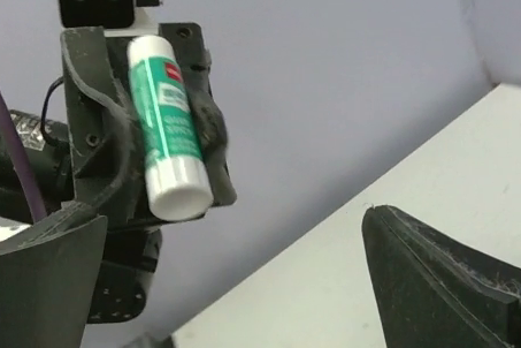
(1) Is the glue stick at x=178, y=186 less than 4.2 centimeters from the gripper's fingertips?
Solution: Yes
